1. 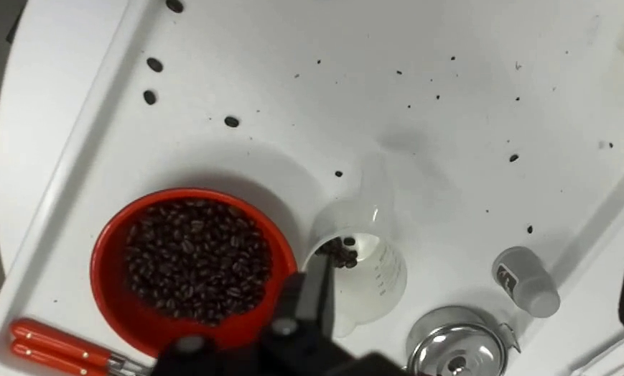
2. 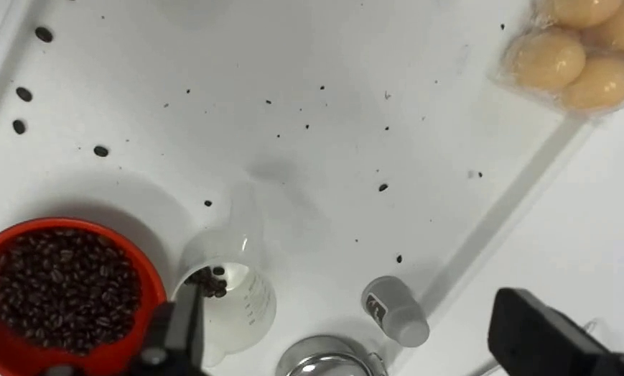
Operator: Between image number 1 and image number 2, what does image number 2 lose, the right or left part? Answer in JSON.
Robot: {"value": "left"}
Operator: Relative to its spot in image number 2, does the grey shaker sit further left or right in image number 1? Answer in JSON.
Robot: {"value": "right"}
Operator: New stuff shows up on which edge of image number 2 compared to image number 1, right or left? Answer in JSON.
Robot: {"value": "right"}
